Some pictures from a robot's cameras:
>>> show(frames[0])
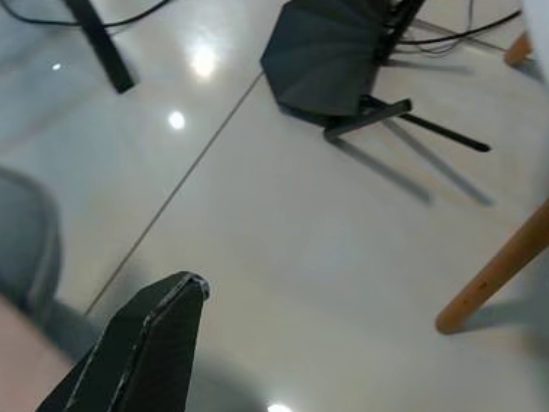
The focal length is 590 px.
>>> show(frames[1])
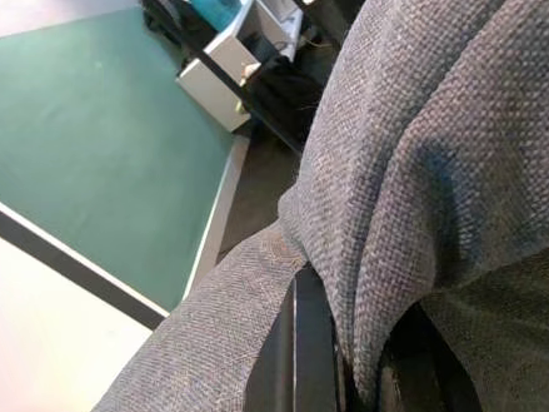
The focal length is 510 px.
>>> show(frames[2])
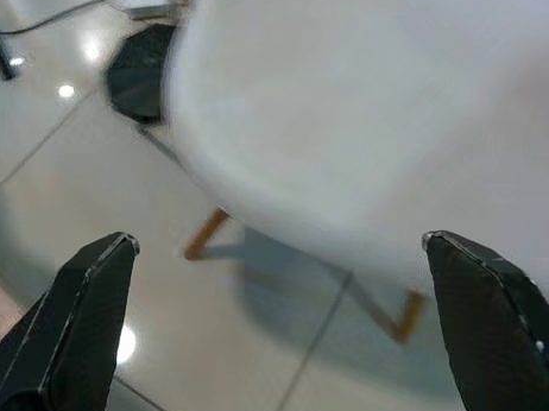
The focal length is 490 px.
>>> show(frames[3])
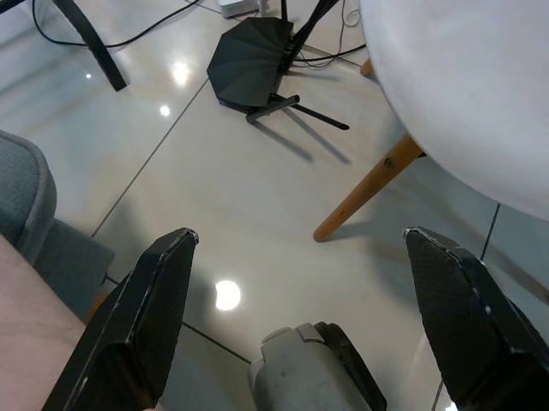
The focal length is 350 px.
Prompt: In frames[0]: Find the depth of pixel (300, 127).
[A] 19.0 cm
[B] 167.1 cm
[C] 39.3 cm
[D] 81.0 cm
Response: [D] 81.0 cm

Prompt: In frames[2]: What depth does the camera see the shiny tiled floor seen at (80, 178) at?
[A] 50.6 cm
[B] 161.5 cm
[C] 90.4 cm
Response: [C] 90.4 cm

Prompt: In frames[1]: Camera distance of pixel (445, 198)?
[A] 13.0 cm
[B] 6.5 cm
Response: [B] 6.5 cm

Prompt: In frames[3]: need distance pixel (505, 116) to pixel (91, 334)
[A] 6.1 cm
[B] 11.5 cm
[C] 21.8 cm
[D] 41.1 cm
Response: [C] 21.8 cm

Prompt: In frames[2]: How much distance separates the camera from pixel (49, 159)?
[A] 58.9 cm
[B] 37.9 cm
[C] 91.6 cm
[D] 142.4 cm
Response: [C] 91.6 cm

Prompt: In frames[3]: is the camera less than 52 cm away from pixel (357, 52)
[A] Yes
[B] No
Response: [B] No

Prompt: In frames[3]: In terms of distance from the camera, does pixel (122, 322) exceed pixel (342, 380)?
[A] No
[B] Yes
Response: [A] No

